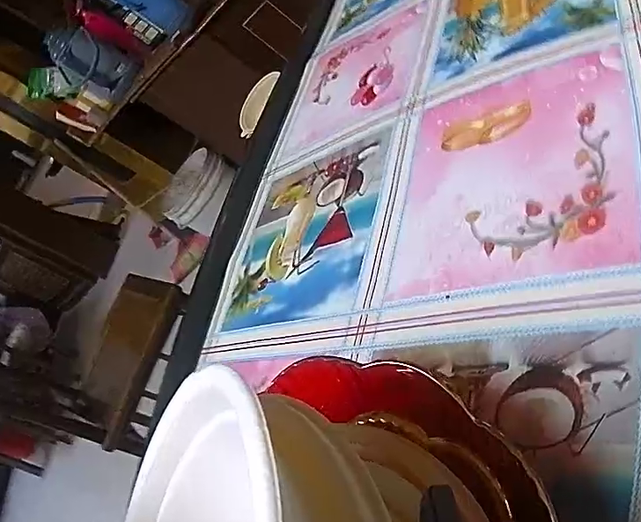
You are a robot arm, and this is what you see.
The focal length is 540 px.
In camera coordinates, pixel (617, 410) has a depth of six inches.
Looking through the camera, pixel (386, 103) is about fourteen inches away.
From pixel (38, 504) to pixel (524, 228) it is one hundred forty-three inches.
